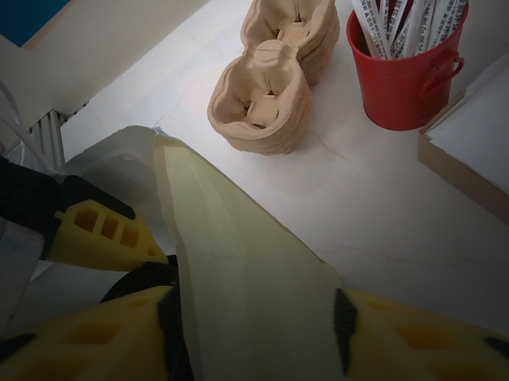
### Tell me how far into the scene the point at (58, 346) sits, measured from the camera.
2.4 inches

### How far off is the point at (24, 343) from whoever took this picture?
2.4 inches

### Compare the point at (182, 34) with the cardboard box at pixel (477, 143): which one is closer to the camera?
the cardboard box at pixel (477, 143)

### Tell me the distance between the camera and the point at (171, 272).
6.4 inches

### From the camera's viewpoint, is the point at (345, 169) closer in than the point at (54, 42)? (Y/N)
Y

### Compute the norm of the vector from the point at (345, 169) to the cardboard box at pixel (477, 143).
5.1 inches

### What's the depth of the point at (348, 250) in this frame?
13.0 inches

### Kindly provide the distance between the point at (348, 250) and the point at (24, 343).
12.1 inches

